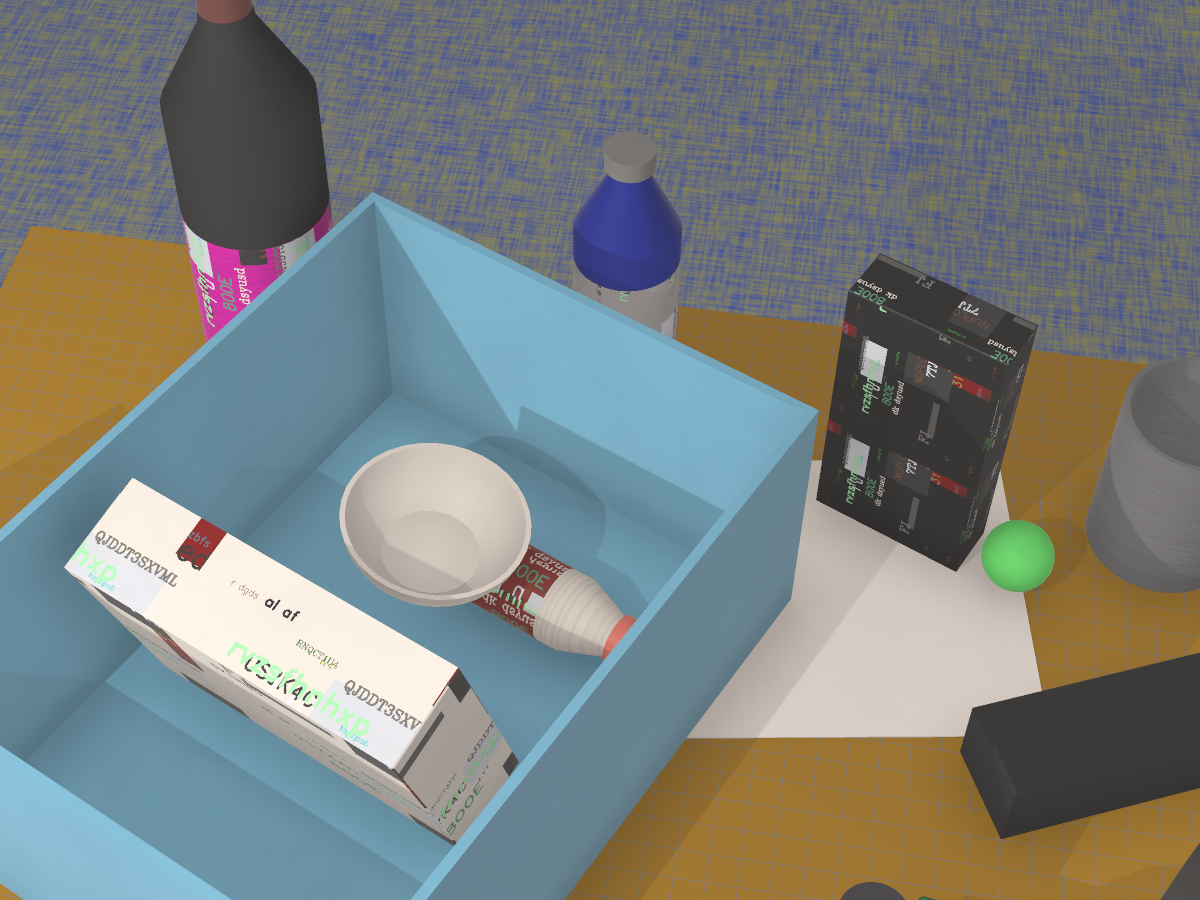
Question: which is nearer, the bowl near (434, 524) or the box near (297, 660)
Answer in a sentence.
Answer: Of the bowl near (434, 524) and the box near (297, 660), the lower depth value goes to the box.

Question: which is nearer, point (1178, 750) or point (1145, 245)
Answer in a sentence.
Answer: Of point (1178, 750) and point (1145, 245), the lower depth value goes to point (1178, 750).

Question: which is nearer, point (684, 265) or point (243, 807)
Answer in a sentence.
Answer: Of point (684, 265) and point (243, 807), the lower depth value goes to point (243, 807).

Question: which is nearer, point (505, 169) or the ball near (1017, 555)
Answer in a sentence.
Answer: Of point (505, 169) and the ball near (1017, 555), the lower depth value goes to the ball near (1017, 555).

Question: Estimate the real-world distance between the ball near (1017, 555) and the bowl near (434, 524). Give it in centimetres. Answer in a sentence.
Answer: The straight-line distance between the ball near (1017, 555) and the bowl near (434, 524) is 34.0 centimetres.

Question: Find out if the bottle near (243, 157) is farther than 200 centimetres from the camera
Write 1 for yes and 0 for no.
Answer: 0

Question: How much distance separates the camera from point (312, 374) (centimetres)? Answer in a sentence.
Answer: The estimated depth of point (312, 374) from the camera is 119.6 centimetres.

